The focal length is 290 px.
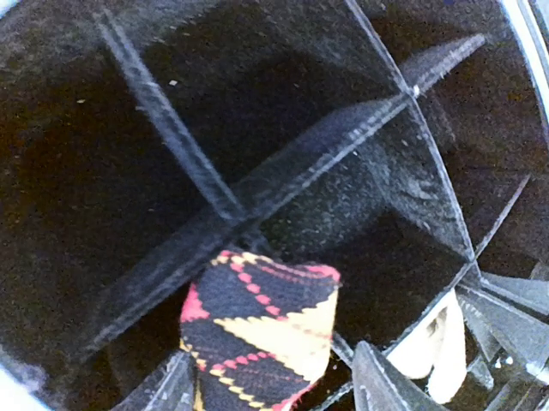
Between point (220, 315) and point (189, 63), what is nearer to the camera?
point (220, 315)

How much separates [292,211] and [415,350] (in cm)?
9.6

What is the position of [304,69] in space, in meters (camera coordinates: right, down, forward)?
(0.017, -0.064, 0.127)

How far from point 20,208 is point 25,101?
0.169 ft

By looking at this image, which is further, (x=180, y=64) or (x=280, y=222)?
(x=280, y=222)

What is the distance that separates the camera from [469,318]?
0.128 meters

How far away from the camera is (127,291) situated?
9.5 centimetres

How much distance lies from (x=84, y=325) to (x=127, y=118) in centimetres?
8.8

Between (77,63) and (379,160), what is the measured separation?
5.90 inches

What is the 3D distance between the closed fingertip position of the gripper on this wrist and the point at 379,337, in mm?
51

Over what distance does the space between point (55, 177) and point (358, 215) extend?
0.499 ft

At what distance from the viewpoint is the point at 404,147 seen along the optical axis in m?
0.108

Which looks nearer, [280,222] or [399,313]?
[399,313]

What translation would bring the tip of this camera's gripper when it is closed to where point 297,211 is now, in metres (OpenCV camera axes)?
(0.012, -0.051, 0.050)

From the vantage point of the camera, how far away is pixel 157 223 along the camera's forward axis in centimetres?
12.3

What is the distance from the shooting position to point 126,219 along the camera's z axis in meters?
0.119

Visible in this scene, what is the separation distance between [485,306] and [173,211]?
0.162 meters

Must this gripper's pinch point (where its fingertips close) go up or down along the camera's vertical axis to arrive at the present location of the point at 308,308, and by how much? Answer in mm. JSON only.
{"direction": "up", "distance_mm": 22}

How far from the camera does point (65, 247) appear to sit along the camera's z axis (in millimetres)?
113

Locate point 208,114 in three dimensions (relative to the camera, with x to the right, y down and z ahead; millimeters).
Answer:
(-26, -41, 125)

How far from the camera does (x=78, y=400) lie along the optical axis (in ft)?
0.223

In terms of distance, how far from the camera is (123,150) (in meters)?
0.118

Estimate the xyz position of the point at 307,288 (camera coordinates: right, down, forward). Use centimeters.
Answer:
(1.2, 2.5, 8.8)

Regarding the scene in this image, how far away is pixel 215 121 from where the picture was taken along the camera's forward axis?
0.414 feet

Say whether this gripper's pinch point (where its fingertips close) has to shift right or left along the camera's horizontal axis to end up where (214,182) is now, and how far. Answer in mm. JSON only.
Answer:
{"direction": "left", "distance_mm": 18}
